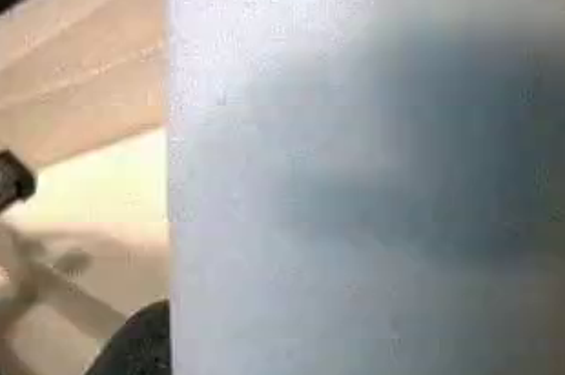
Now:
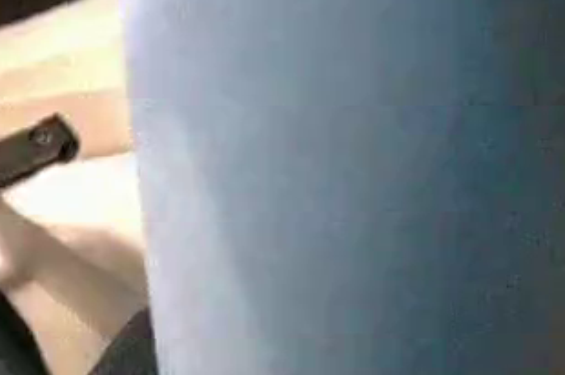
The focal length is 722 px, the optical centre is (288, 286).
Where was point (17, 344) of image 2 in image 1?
out of view
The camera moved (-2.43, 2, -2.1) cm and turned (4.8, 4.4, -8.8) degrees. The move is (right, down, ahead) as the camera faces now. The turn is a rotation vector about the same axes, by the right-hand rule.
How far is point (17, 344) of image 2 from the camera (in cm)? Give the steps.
Match in image 1: out of view, so can't triangulate
Estimated depth ≈ 21.1 cm
